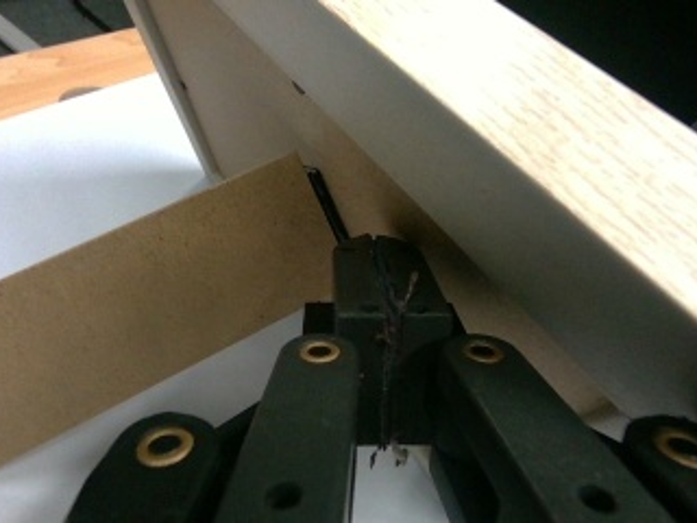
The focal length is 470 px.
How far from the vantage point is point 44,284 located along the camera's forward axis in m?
0.138

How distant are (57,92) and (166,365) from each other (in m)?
0.266

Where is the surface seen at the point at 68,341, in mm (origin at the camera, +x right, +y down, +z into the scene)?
(-96, 27, 156)

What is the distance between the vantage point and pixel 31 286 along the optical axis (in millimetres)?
136

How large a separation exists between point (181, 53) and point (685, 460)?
21.3 cm

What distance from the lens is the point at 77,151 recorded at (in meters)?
0.286

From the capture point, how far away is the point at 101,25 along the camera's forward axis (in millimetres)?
1521

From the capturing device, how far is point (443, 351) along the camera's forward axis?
7.6cm

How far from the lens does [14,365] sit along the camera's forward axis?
5.76 inches

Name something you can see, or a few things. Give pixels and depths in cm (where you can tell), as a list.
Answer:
- backing board (249, 75)
- brown cardboard stand leg (88, 351): 16.4 cm

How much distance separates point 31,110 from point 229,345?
9.67 inches

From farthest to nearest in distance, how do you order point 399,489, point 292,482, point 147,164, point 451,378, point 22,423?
point 147,164
point 399,489
point 22,423
point 451,378
point 292,482

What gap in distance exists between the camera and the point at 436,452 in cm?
8.2

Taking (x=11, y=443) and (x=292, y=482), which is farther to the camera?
(x=11, y=443)

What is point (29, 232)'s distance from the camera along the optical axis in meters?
0.237

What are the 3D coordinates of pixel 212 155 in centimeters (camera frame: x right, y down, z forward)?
(-7.8, -6.0, 26.6)

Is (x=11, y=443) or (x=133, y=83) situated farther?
(x=133, y=83)
